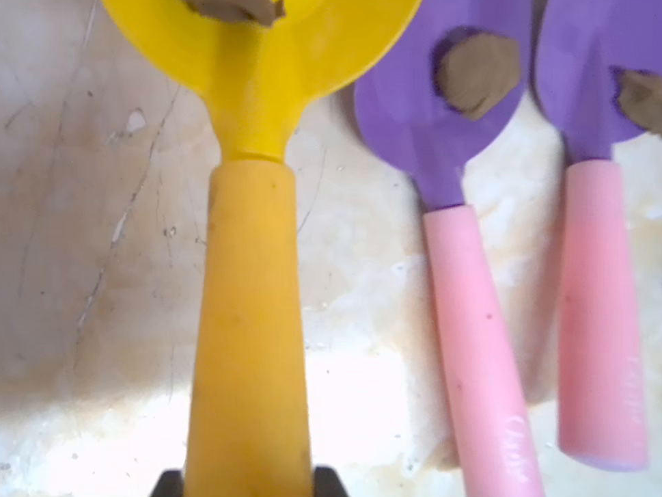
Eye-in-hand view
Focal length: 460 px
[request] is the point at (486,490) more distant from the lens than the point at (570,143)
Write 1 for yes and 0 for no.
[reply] 0
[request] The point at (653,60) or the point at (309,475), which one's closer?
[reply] The point at (309,475).
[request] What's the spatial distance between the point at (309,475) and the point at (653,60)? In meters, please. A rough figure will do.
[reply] Approximately 0.22 m.
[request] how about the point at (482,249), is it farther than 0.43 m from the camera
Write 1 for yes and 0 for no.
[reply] 0
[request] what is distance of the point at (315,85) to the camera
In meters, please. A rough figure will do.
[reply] Approximately 0.10 m.
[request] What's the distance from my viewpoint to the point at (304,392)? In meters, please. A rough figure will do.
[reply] Approximately 0.08 m.
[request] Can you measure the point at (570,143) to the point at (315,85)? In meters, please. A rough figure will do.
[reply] Approximately 0.14 m.
